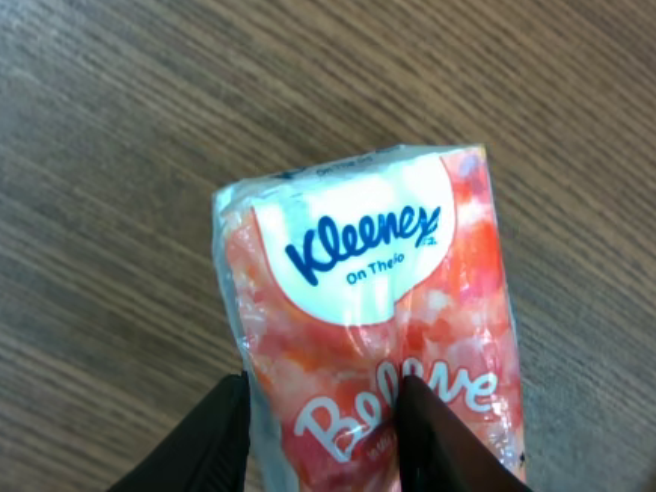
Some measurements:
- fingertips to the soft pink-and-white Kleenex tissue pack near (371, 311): 2.5 cm
